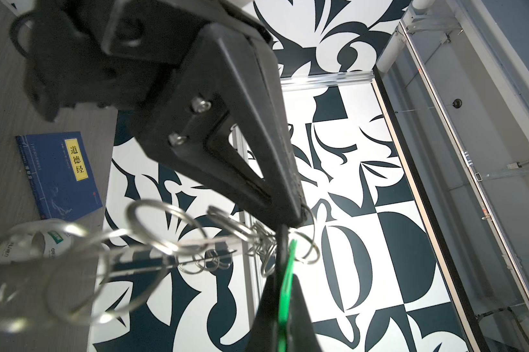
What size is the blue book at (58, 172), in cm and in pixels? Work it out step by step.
Real size ≈ 18.5 cm
Edge pixels: (47, 134), (74, 220)
Size in pixels = sqrt((74 - 47)^2 + (220 - 134)^2) = 90 px
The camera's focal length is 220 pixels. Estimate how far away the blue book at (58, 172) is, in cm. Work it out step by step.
Distance = focal length * real size / size in pixels = 220 * 18.5 / 90 = 45.2 cm
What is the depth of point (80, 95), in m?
0.075
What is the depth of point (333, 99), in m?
0.838
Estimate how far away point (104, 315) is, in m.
0.542
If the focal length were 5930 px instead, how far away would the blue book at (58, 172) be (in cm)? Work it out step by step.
Distance = focal length * real size / size in pixels = 5930 * 18.5 / 90 = 1218.9 cm
